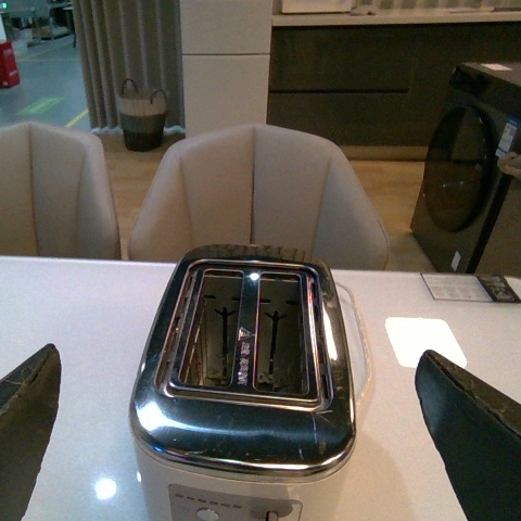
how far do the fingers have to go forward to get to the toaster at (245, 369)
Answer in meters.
0.16 m
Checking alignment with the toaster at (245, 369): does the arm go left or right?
right
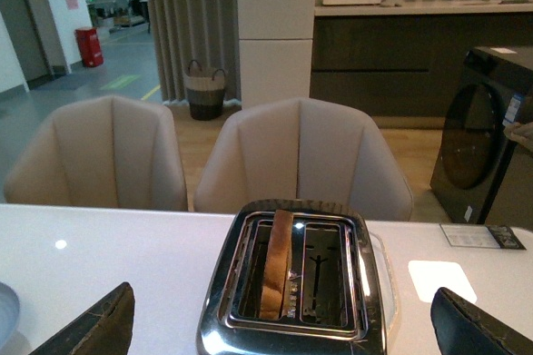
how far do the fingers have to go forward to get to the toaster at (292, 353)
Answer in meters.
0.10 m
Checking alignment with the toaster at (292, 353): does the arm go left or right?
right
